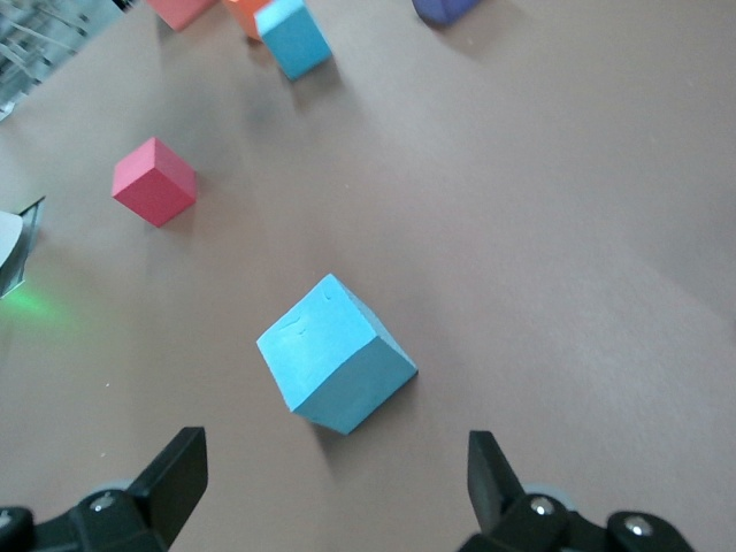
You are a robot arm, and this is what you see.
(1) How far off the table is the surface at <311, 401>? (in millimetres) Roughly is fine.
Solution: About 56 millimeters.
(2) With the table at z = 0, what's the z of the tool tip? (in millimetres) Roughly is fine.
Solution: About 109 millimeters.
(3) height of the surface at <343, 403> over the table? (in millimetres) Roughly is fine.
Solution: About 32 millimeters.
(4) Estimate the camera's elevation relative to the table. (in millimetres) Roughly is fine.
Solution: About 257 millimeters.
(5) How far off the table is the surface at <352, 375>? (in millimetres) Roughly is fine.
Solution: About 47 millimeters.
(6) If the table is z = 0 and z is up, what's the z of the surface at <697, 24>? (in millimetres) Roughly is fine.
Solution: About 0 millimeters.
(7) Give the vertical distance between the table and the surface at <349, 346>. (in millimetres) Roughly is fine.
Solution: About 61 millimeters.
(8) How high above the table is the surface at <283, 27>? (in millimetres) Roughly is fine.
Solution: About 58 millimeters.
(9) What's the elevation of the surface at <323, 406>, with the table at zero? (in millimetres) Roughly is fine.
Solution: About 44 millimeters.
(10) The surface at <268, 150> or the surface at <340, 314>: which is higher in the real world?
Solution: The surface at <340, 314>.
